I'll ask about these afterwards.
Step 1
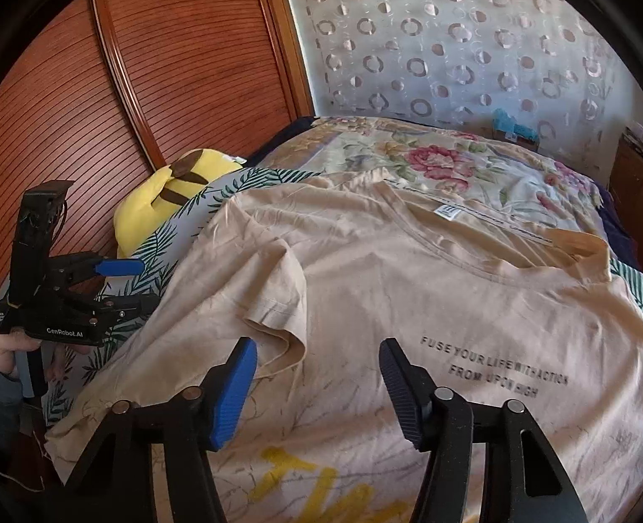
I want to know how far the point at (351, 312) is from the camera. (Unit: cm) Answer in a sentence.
Relative to the camera, the point at (351, 312) sits at a depth of 19 centimeters.
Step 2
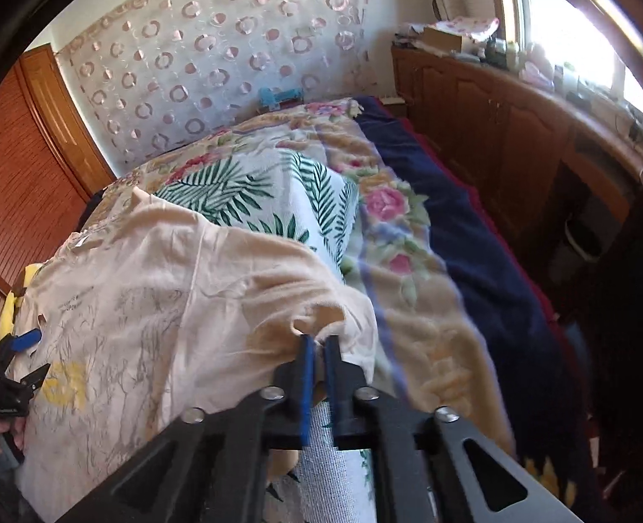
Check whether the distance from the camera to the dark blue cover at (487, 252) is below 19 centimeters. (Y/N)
N
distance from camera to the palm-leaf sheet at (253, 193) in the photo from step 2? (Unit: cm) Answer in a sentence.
The picture puts the palm-leaf sheet at (253, 193) in the photo from step 2 at a depth of 22 centimeters.
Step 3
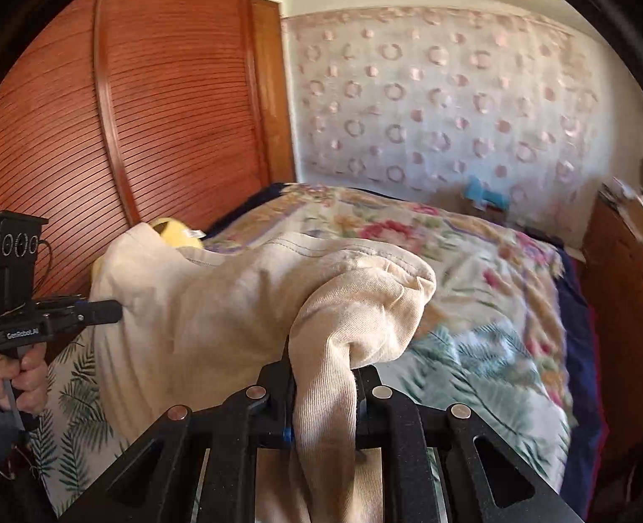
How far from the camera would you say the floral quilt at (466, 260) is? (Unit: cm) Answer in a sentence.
The floral quilt at (466, 260) lies at roughly 92 centimeters from the camera.
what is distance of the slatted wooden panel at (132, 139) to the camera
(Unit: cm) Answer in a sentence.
Measured from the camera, the slatted wooden panel at (132, 139) is 61 centimeters away.
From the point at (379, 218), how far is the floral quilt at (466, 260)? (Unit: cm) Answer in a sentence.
The distance separating the point at (379, 218) and the floral quilt at (466, 260) is roughly 44 centimeters.
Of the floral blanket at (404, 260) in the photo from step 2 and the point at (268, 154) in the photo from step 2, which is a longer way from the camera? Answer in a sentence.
Between the floral blanket at (404, 260) in the photo from step 2 and the point at (268, 154) in the photo from step 2, the greater distance from the camera belongs to the floral blanket at (404, 260) in the photo from step 2.
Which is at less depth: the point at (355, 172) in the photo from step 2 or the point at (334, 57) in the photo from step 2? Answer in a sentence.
From the camera's viewpoint, the closer of the point at (355, 172) in the photo from step 2 and the point at (334, 57) in the photo from step 2 is the point at (355, 172) in the photo from step 2.
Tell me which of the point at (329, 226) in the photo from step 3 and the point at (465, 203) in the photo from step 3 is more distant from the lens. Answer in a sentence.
Of the point at (329, 226) in the photo from step 3 and the point at (465, 203) in the photo from step 3, the camera is farther from the point at (465, 203) in the photo from step 3.
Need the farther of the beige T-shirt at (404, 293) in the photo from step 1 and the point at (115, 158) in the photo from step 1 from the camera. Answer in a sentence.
Of the beige T-shirt at (404, 293) in the photo from step 1 and the point at (115, 158) in the photo from step 1, the one farther from the camera is the point at (115, 158) in the photo from step 1.
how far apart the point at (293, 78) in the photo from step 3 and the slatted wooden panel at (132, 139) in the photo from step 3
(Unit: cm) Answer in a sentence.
The distance separating the point at (293, 78) in the photo from step 3 and the slatted wooden panel at (132, 139) in the photo from step 3 is roughly 156 centimeters.
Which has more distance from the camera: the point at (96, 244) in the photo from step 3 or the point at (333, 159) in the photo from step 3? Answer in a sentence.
Checking the point at (333, 159) in the photo from step 3 against the point at (96, 244) in the photo from step 3, the farther from the camera turns out to be the point at (333, 159) in the photo from step 3.
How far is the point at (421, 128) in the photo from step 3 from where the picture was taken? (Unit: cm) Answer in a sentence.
The distance between the lens and the point at (421, 128) in the photo from step 3 is 149 centimeters.
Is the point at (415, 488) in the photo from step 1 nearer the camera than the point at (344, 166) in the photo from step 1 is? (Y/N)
Y
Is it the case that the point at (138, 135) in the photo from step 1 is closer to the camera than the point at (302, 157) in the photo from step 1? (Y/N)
Y
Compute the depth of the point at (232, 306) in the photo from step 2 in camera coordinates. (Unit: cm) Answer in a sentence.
The z-distance from the camera to the point at (232, 306) in the photo from step 2 is 14 centimeters.
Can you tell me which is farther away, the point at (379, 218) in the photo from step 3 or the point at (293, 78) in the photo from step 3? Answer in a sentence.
Comparing how far the point at (379, 218) in the photo from step 3 and the point at (293, 78) in the photo from step 3 are from the camera, the farther is the point at (293, 78) in the photo from step 3.
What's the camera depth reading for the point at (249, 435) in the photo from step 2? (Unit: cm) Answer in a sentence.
Measured from the camera, the point at (249, 435) in the photo from step 2 is 6 centimeters away.
